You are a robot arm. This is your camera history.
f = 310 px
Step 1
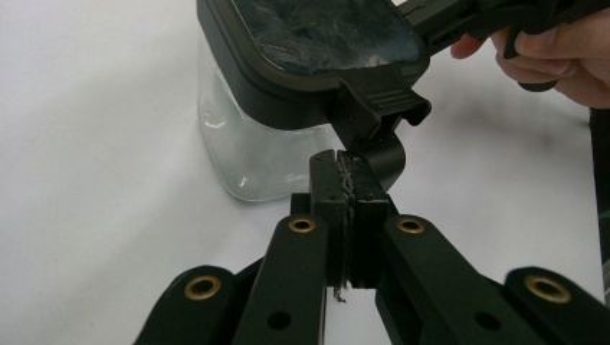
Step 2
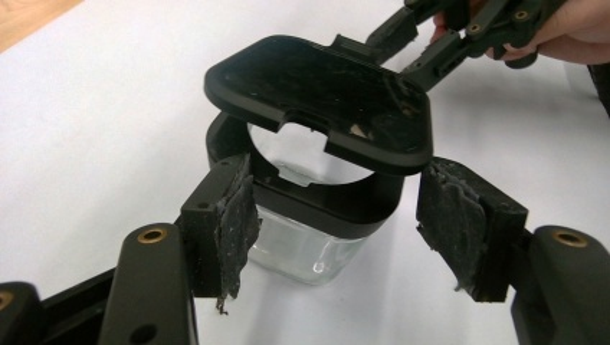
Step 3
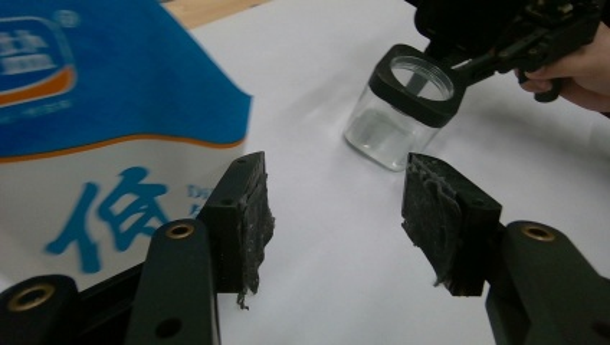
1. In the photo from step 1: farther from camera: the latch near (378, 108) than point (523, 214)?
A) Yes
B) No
B
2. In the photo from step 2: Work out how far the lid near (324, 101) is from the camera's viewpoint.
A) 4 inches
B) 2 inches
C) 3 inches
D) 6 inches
A
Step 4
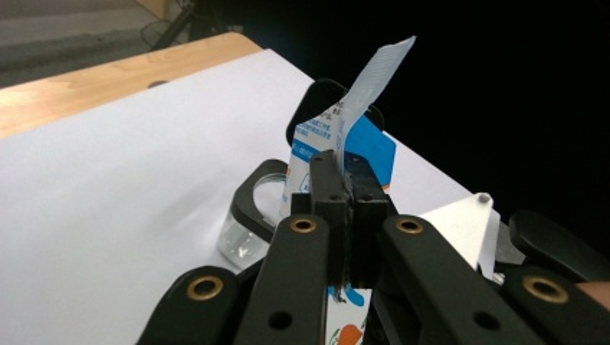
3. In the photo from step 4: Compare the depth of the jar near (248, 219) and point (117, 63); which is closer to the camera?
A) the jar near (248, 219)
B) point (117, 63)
A
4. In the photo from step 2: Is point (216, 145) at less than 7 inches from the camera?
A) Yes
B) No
A
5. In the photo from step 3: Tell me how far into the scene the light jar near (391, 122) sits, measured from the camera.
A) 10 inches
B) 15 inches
A
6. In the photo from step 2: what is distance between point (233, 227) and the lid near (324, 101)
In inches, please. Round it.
2 inches
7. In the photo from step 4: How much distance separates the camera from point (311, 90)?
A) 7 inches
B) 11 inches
B
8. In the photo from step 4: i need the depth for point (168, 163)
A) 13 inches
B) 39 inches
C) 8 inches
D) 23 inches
A
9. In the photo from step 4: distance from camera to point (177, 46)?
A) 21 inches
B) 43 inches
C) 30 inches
A
